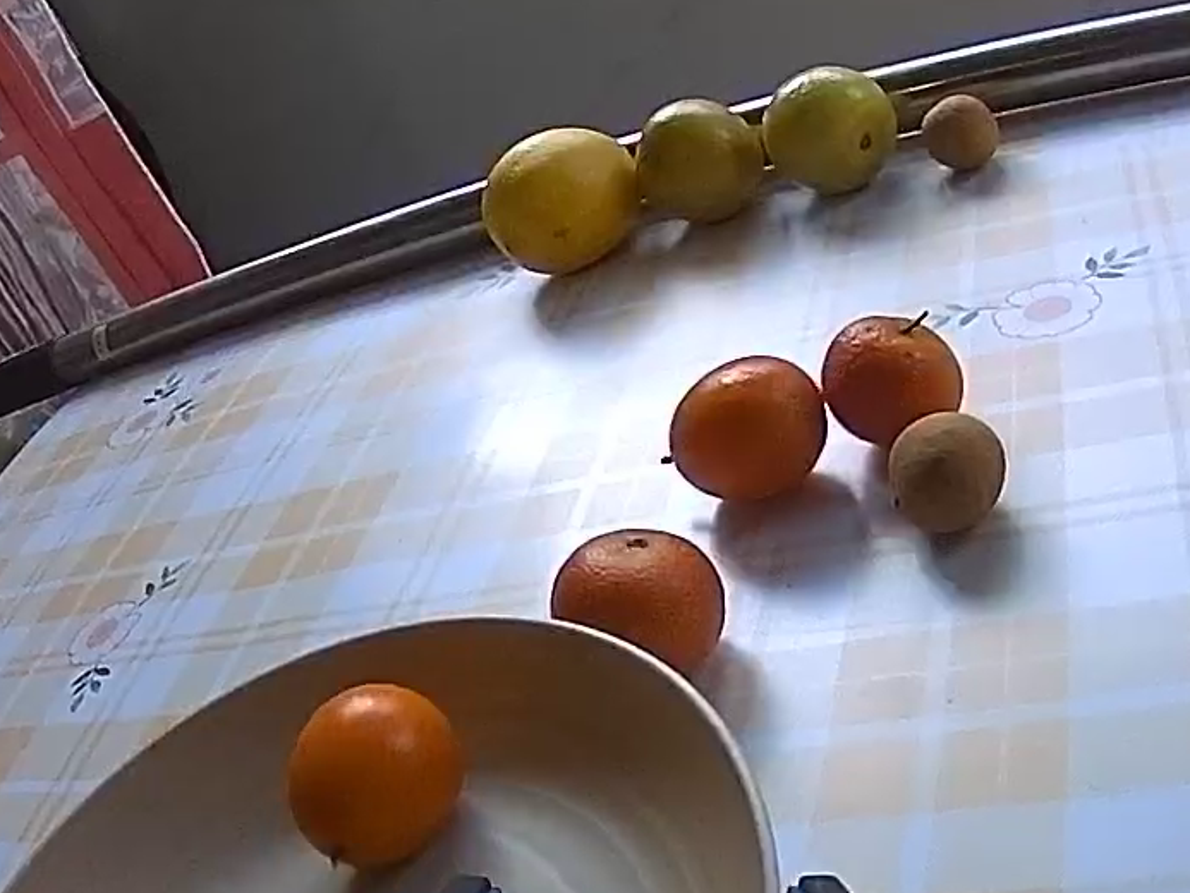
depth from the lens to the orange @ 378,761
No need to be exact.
It's 26 centimeters away.
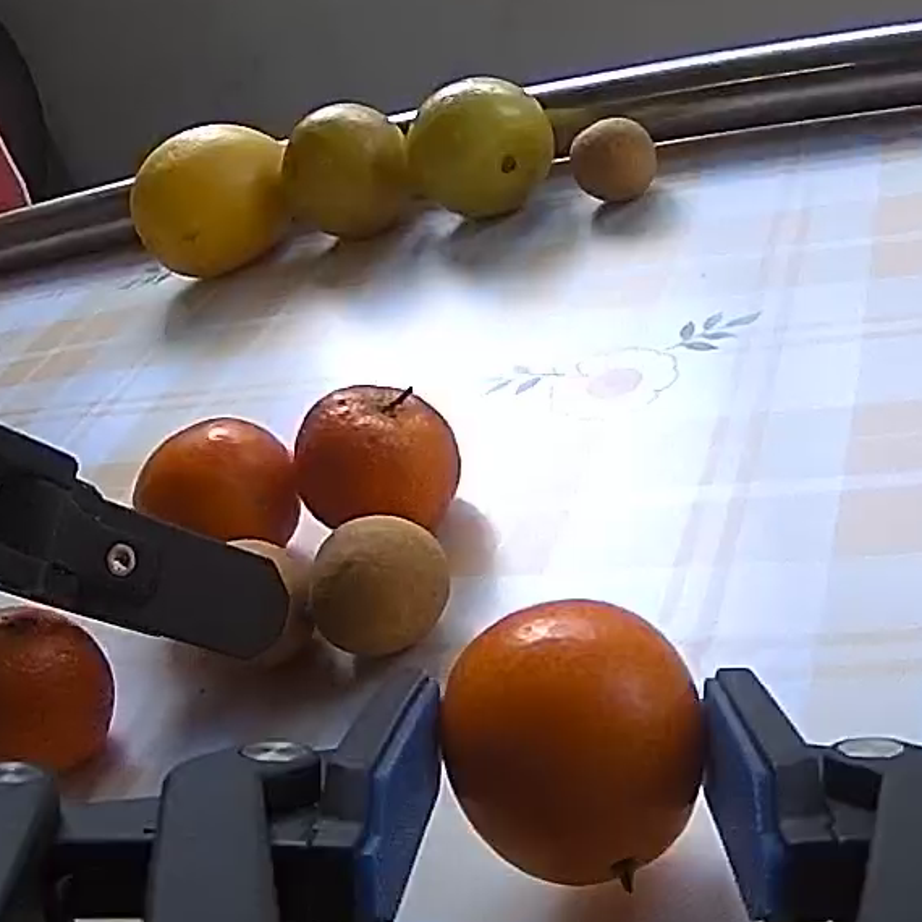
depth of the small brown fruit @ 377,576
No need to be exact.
It's 22 centimeters away.
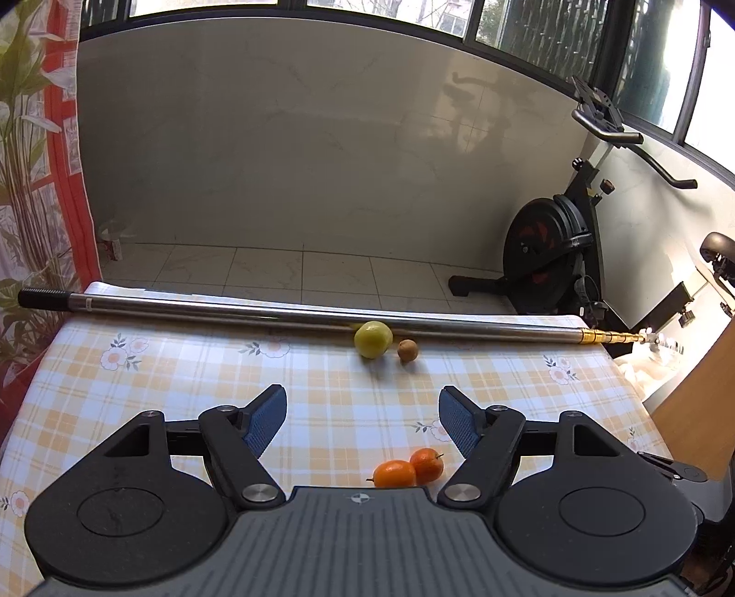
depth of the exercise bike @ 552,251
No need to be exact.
It's 111 centimeters away.
